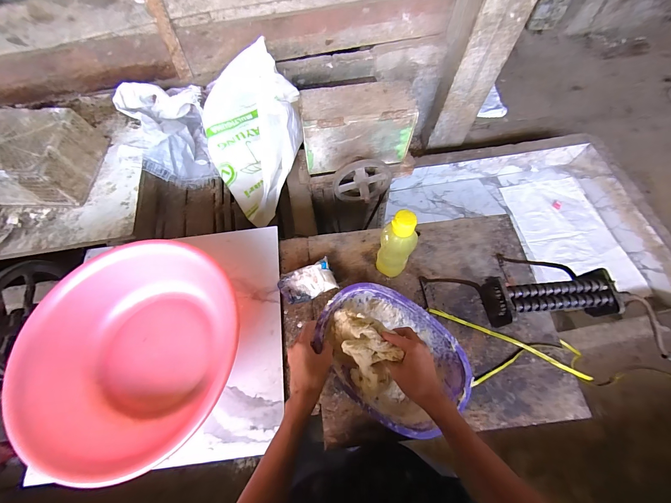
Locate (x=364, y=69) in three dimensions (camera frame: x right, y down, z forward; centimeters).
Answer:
(15.1, -94.1, 152.2)

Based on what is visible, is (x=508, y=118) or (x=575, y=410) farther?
(x=508, y=118)

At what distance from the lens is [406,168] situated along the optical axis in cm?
107.4

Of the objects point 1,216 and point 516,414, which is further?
point 1,216

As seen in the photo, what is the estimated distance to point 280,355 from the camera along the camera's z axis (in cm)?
62.5

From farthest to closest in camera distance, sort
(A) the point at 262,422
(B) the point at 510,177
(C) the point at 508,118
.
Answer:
(C) the point at 508,118 → (B) the point at 510,177 → (A) the point at 262,422

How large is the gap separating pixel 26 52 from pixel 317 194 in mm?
1334

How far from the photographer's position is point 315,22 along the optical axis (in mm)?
1357

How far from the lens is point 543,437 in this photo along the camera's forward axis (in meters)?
1.309

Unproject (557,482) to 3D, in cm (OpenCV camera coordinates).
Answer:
(94.7, 98.4, 125.4)

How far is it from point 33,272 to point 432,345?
922 mm

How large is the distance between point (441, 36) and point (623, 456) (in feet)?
6.957

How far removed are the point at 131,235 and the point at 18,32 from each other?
3.115ft

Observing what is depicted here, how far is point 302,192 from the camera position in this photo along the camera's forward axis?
3.500ft

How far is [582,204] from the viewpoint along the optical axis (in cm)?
179.2

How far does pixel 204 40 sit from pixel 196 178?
61.0 centimetres

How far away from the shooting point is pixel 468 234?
755mm

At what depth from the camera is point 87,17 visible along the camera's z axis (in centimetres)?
115.7

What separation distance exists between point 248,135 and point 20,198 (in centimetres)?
84.3

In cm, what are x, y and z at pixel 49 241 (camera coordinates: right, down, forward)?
(-98.0, -3.5, 100.6)

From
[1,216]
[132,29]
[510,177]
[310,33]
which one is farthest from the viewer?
[510,177]

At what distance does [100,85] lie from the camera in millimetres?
1384
